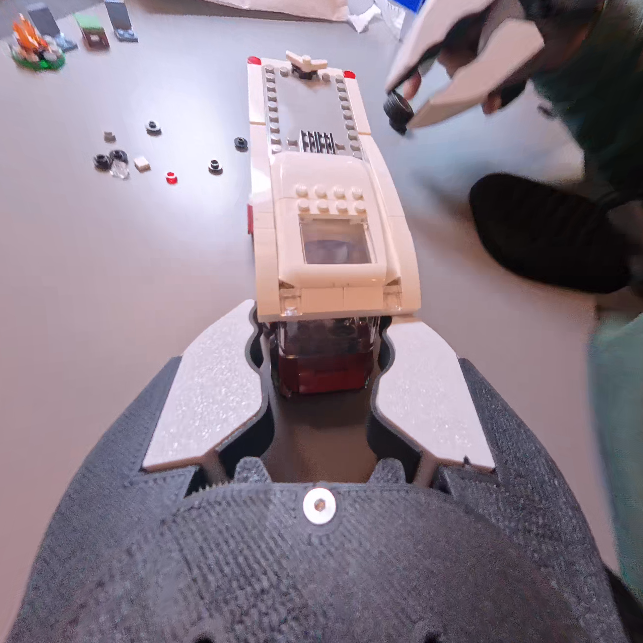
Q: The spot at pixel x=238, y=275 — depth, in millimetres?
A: I'd estimate 185 mm.
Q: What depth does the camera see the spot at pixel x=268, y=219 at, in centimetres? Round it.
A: The camera is 11 cm from the spot at pixel x=268, y=219.
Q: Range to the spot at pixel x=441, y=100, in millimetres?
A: Roughly 199 mm.
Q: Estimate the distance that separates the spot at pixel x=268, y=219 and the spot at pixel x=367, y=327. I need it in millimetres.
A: Roughly 64 mm.
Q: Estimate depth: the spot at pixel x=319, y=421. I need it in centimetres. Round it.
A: Estimated at 16 cm.
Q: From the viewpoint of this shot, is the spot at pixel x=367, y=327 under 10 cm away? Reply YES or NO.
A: NO
